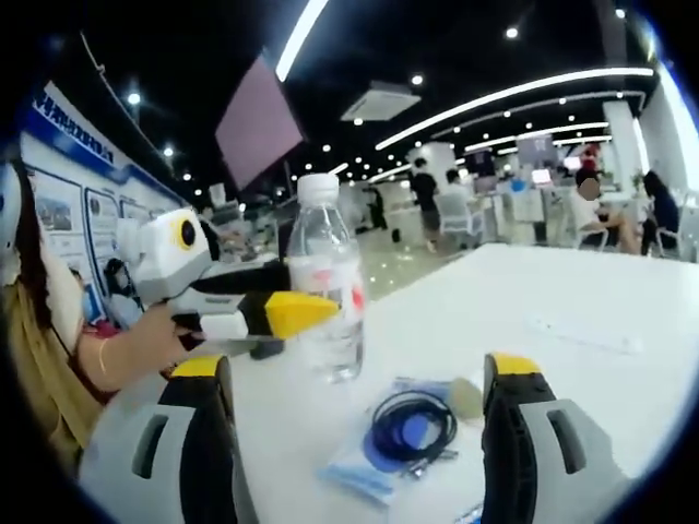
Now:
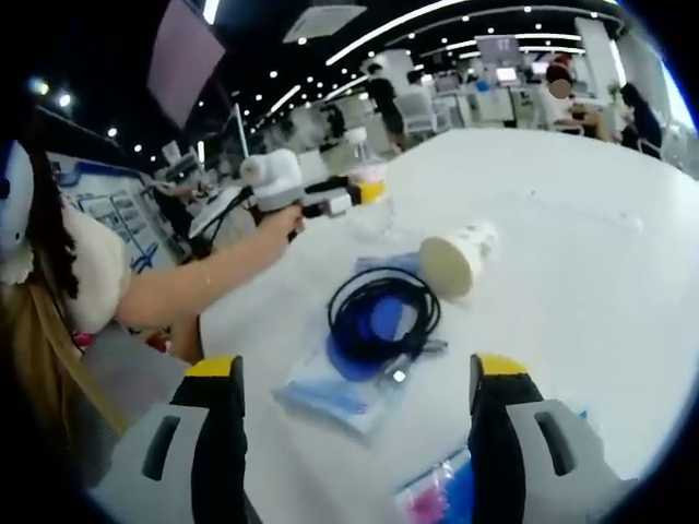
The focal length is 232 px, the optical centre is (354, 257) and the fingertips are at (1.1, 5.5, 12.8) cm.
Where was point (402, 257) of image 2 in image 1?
[433, 383]
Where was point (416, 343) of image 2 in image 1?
[436, 451]
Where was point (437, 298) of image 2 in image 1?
[455, 419]
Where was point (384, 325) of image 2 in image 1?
[413, 436]
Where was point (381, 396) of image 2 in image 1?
[403, 484]
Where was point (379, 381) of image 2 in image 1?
[403, 474]
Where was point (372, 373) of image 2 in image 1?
[399, 468]
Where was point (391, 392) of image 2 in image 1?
[411, 482]
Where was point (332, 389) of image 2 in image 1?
[365, 474]
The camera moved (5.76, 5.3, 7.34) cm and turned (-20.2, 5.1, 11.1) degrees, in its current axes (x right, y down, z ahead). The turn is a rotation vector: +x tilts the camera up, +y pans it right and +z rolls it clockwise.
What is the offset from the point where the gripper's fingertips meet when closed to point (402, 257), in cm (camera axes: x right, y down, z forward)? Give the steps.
Match in image 1: (433, 383)
Lens distortion: too large to triangulate
Depth ≈ 28.5 cm
Right of the camera = (x − centre x) × depth / focal length = (402 − 354) × 28.5 / 232 = 5.9 cm
Down from the camera = (y − centre y) × depth / focal length = (257 − 257) × 28.5 / 232 = 0.0 cm
Offset = (right, down, depth) − fingertips = (5.9, 0.0, 28.5) − (1.1, 5.5, 12.8) = (4.8, -5.5, 15.7) cm
Would the fingertips close on that exact spot? no
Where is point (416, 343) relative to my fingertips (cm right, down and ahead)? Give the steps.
Match in image 1: (436, 451)
Lens distortion: too large to triangulate
Depth ≈ 18.9 cm
Right of the camera ≈ 5.5 cm
Down from the camera ≈ 7.5 cm
Offset = (right, down, depth) − fingertips = (5.5, 7.5, 18.9) − (1.1, 5.5, 12.8) = (4.4, 2.0, 6.1) cm
Would the fingertips close on that exact spot? no
